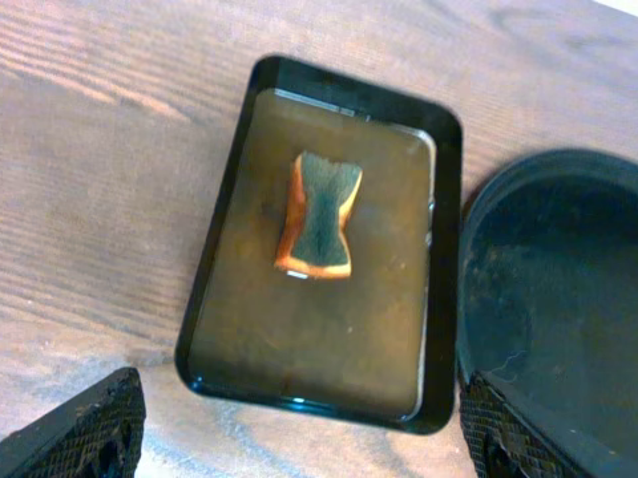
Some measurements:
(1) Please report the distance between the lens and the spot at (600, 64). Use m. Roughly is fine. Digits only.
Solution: 0.52
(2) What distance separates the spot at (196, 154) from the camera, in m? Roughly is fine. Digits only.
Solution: 0.35
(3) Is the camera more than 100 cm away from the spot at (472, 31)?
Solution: nope
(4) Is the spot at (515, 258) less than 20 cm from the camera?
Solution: nope
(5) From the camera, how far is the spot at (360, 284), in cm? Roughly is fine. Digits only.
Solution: 34
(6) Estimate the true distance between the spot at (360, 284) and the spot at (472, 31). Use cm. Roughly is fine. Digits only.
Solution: 33
